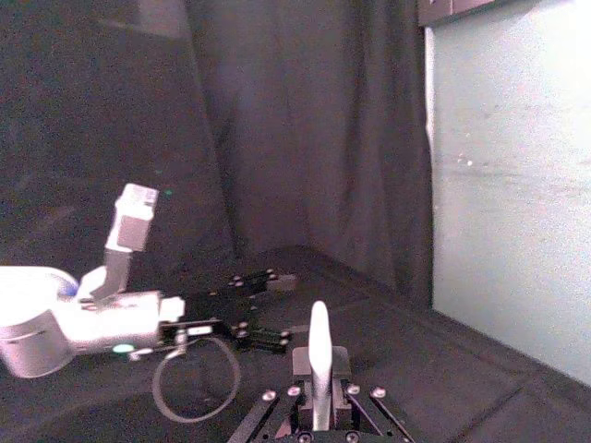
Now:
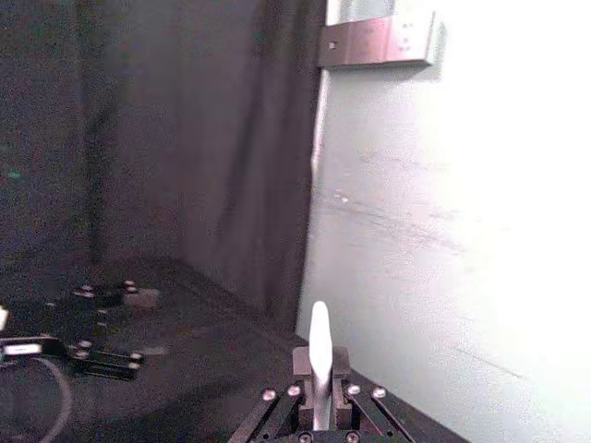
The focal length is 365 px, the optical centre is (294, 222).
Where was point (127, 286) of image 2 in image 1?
[269, 274]
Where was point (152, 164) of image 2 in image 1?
[272, 163]
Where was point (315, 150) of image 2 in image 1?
[428, 117]
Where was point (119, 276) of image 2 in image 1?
[260, 266]
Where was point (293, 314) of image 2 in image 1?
[427, 289]
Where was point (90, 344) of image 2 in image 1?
[247, 325]
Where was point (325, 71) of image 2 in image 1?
[428, 29]
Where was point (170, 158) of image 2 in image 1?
[287, 154]
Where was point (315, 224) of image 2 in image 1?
[439, 194]
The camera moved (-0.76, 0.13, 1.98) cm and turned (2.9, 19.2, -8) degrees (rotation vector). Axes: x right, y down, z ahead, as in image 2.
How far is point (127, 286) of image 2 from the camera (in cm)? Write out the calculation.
In image 1: (269, 274)
Lens distortion: small
Without the rotation = (269, 274) rotated by (-2.9, -19.2, 8) degrees = (128, 285)
Shift in x = 128 - 127 = 1 px, too small to triangulate
Depth ≈ 38.7 cm
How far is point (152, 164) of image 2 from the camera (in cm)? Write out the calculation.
In image 1: (272, 163)
Lens distortion: small
Without the rotation = (272, 163) rotated by (-2.9, -19.2, 8) degrees = (151, 166)
Shift in y = 166 - 164 = 2 px, too small to triangulate
Depth ≈ 77.2 cm
